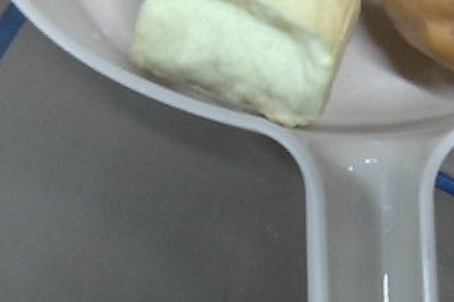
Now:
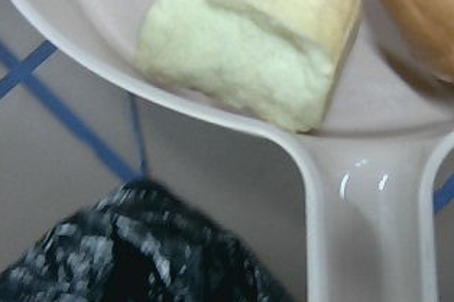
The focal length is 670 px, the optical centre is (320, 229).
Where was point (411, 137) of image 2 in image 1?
moved
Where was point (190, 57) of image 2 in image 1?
moved
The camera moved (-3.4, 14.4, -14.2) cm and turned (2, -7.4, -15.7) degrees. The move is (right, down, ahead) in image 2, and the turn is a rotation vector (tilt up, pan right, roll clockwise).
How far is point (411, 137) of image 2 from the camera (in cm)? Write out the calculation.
In image 1: it moved, so can't triangulate
Depth by eye ≈ 16.7 cm
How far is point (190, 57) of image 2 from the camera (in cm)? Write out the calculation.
In image 1: it moved, so can't triangulate
Depth by eye ≈ 21.8 cm
